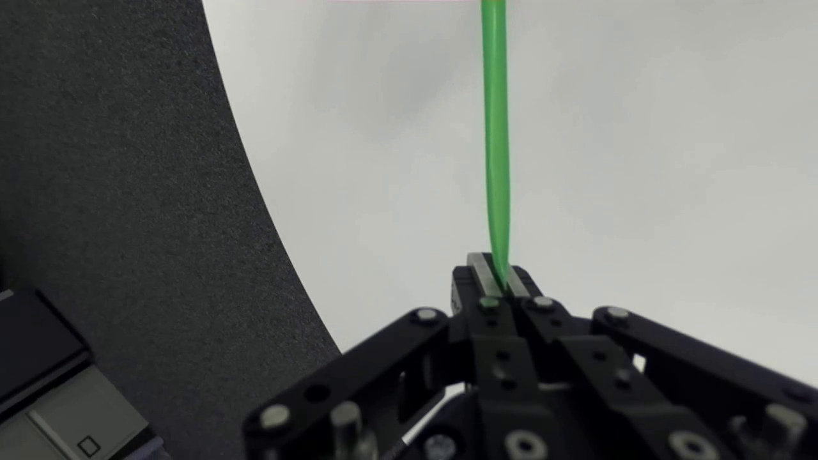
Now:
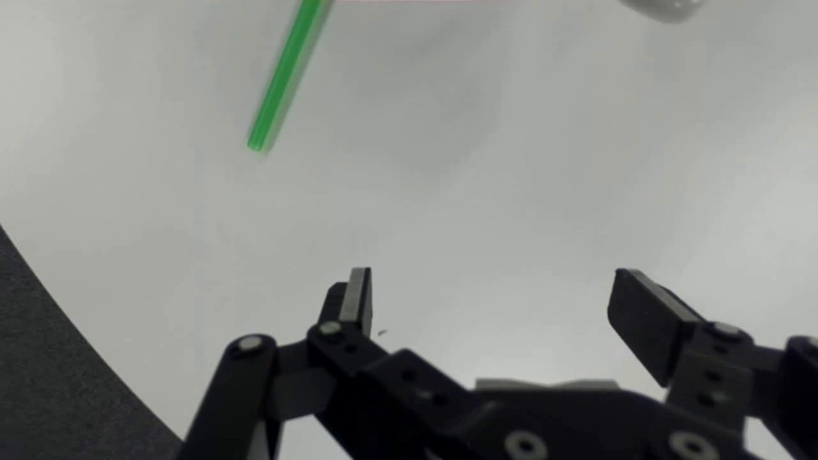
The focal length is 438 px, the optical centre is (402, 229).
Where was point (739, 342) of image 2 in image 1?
on the gripper
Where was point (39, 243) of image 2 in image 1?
[274, 173]
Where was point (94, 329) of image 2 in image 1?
[303, 260]
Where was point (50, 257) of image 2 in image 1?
[280, 188]
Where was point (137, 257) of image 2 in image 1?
[362, 199]
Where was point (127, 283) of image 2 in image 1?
[345, 222]
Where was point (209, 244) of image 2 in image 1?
[439, 195]
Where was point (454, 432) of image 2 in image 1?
on the gripper
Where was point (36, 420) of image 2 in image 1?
[180, 327]
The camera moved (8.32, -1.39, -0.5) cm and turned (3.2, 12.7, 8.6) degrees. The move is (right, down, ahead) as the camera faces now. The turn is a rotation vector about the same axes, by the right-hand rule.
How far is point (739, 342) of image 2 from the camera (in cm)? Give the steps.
Same point in image 1: it moves with the camera, so can't triangulate
Depth: about 11.1 cm
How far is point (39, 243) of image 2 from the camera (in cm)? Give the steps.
Same point in image 1: (274, 173)
Lens distortion: small
Corrected for the turn = (274, 173) rotated by (-3.2, -12.7, -8.6) degrees = (155, 223)
Disparity in x = 155 - 39 = 116 px
Pixels from centre = 155 - 402 = -247 px
Depth = (focal length * move right - pixels from centre * move ahead) / disparity = (438 * 8.32 - (-247) * (-0.5)) / 116 = (3644.16 - 123.5) / 116 = 3520.66 / 116 = 30.4 cm
